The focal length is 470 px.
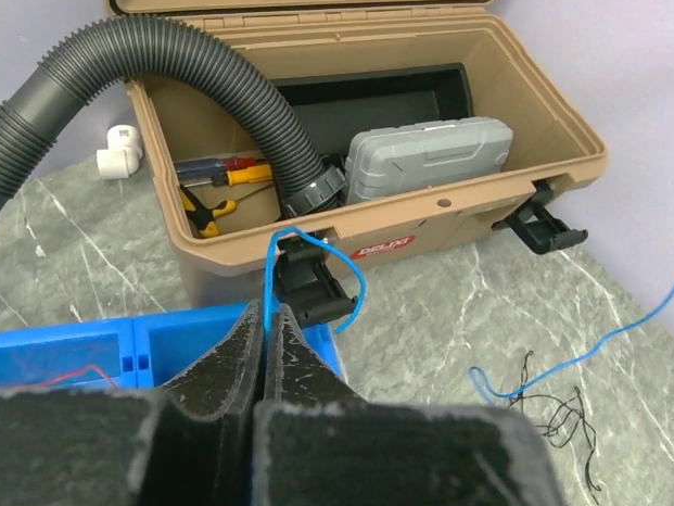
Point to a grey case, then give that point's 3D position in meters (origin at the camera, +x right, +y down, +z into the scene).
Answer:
(429, 156), at (0.090, -0.095, 0.477)

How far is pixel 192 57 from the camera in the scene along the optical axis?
363 millimetres

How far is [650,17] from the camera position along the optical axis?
21.53 inches

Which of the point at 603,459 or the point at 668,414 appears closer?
the point at 603,459

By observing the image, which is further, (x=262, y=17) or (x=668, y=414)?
(x=668, y=414)

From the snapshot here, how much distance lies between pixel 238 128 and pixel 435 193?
0.25 metres

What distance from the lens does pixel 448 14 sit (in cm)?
55.3

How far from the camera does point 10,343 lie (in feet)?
1.00

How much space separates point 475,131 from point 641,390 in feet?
1.22

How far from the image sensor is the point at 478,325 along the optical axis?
0.57 m

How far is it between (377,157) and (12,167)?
1.006 ft

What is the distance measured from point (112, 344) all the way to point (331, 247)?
0.18m

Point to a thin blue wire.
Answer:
(342,255)

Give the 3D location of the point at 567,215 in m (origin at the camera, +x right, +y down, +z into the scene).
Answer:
(0.335, -0.055, 0.720)

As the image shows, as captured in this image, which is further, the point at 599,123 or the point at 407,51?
the point at 599,123

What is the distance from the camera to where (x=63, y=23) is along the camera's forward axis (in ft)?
1.30

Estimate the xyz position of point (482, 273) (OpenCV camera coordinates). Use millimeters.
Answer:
(181, 25, 608)

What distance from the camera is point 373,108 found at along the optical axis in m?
0.58

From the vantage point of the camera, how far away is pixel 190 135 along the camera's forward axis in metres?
0.51
